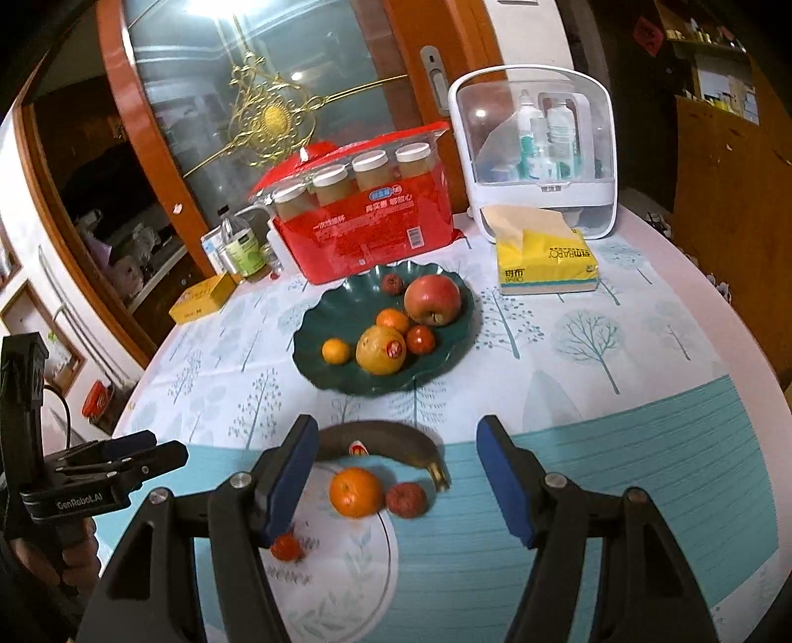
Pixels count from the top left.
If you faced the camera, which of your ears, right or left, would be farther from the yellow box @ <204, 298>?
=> left
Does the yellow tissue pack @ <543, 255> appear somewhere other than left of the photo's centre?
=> yes
